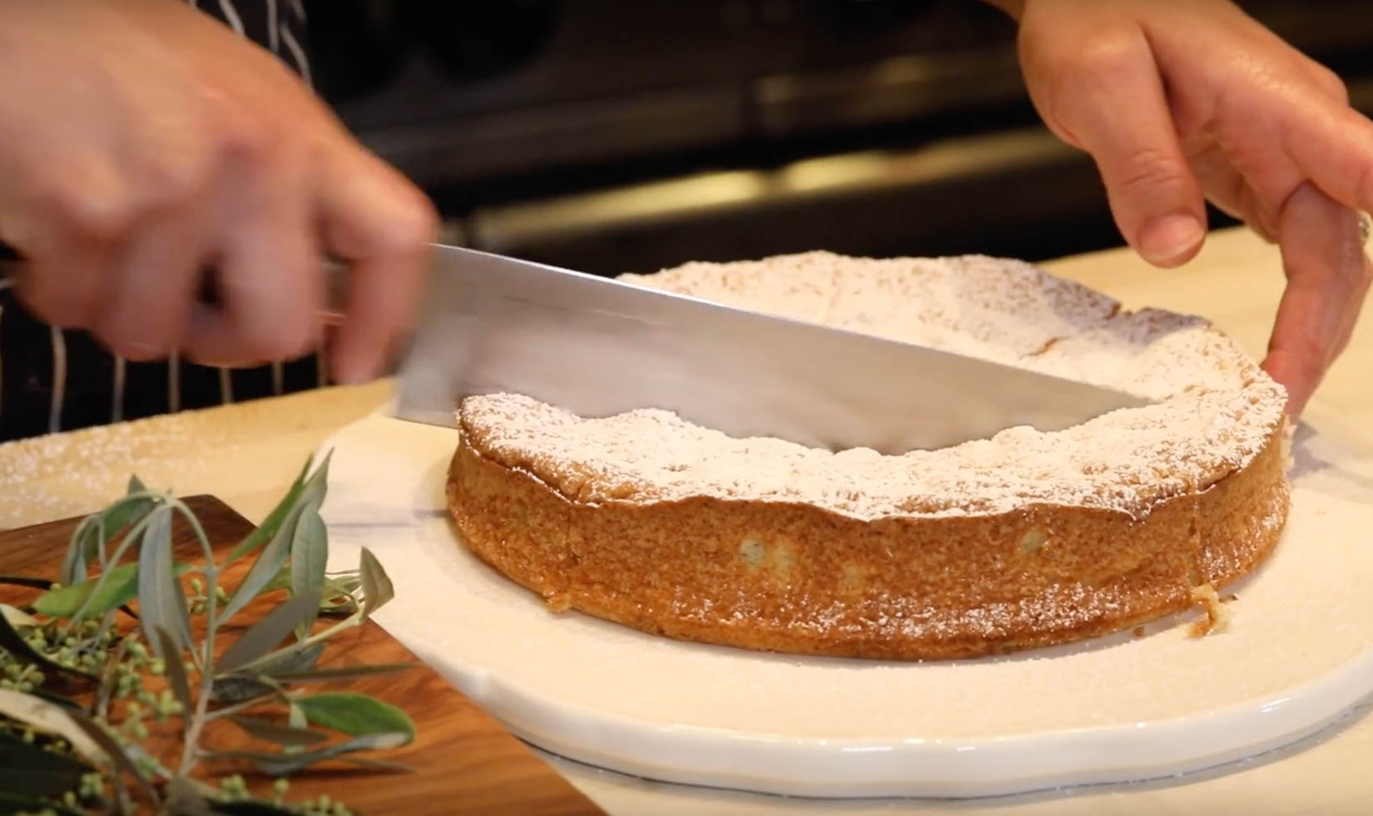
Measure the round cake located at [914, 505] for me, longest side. 23.3 cm.
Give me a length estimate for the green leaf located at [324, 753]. 4.7 cm.
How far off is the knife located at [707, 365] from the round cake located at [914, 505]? 9.5 cm.
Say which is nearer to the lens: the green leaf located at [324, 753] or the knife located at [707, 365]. The green leaf.
